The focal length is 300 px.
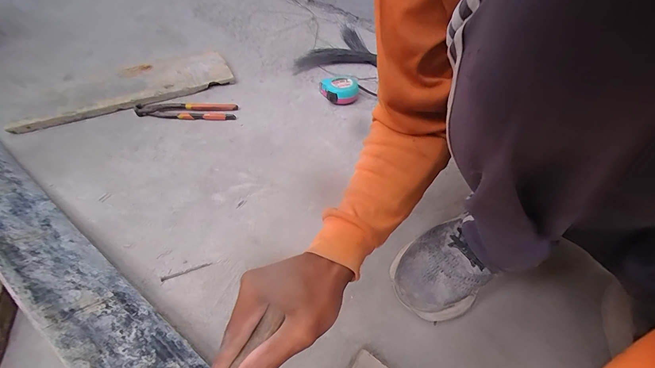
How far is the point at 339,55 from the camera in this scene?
2.680 feet

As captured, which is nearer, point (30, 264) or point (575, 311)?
point (30, 264)

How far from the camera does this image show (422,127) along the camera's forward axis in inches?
12.55

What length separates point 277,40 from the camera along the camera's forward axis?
888 millimetres

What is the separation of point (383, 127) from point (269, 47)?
2.174 ft

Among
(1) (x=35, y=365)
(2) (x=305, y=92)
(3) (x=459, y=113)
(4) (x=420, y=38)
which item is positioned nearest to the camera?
(3) (x=459, y=113)

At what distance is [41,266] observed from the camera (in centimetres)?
38.7

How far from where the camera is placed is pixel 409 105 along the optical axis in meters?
0.304

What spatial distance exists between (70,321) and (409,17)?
1.598 ft

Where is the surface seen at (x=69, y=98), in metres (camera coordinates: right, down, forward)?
(-0.610, -0.201, 0.699)

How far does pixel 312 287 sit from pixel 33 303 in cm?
34.3

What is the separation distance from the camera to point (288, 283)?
24.5 cm

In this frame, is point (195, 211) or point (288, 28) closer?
point (195, 211)

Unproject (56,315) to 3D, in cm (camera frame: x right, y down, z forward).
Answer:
(-30.9, 15.1, 33.8)

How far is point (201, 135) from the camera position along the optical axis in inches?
24.36

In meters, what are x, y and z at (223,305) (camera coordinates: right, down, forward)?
(-0.148, 0.172, 0.421)

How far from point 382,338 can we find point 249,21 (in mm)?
955

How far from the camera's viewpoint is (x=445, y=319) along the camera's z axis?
41.0 cm

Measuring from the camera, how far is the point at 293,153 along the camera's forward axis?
60.4cm

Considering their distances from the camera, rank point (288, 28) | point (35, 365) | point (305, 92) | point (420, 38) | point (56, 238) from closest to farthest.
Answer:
point (420, 38) < point (35, 365) < point (56, 238) < point (305, 92) < point (288, 28)

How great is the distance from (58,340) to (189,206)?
25.1 cm

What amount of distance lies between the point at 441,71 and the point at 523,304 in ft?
1.228

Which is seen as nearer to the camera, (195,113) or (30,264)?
(30,264)
